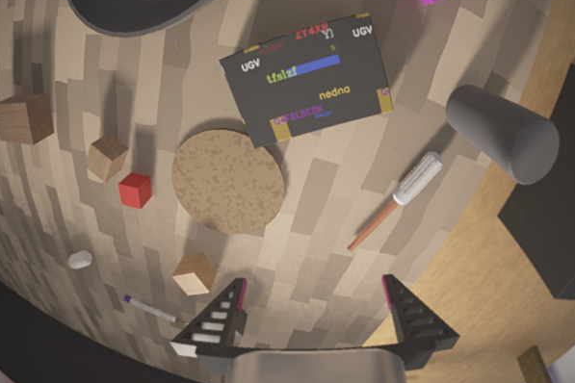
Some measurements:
> In image space from the wrist cam, does the gripper go up or down toward the screwdriver?
up
> The coaster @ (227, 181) is to the right of the end effector, true? (yes/no)
no
> In the tool frame, what's the up/down move from the current aim to the cylinder?
8.4 centimeters up
